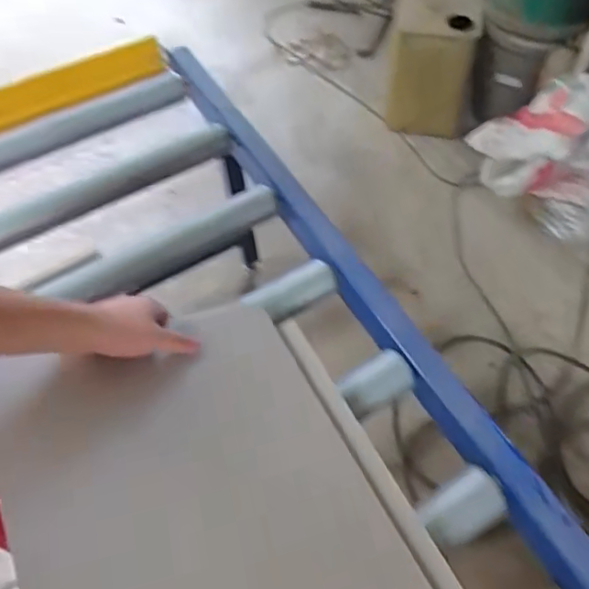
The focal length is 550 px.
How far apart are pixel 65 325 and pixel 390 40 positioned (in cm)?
164.9

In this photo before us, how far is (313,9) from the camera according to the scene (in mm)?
1991

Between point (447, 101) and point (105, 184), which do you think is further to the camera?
point (447, 101)

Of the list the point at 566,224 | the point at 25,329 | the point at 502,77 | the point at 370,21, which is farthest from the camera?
the point at 370,21

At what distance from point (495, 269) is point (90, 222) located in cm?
109.8

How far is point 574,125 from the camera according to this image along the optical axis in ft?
3.879

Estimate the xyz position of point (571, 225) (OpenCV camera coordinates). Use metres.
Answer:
(0.653, -0.163, 1.256)

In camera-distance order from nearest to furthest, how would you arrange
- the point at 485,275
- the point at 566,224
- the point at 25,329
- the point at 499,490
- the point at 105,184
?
the point at 25,329
the point at 499,490
the point at 105,184
the point at 566,224
the point at 485,275

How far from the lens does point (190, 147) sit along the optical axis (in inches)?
36.62

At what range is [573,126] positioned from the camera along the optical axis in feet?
3.886

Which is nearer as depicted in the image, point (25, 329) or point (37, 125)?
point (25, 329)

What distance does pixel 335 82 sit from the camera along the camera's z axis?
79.44 inches

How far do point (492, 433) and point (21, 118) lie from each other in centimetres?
105.2

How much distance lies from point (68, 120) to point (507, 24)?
116.4 centimetres

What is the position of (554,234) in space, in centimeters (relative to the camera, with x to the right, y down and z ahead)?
(63.9, -14.9, 130.9)

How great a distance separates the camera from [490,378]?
4.293ft

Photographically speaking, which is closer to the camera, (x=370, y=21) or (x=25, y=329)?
(x=25, y=329)

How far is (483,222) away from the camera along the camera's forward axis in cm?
141.7

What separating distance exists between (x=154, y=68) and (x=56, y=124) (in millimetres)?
222

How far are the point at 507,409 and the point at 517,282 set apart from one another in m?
0.327

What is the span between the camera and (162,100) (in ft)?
3.403

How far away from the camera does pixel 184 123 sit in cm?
106.1

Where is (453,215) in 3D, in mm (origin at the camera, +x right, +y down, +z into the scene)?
(430, -214, 1449)
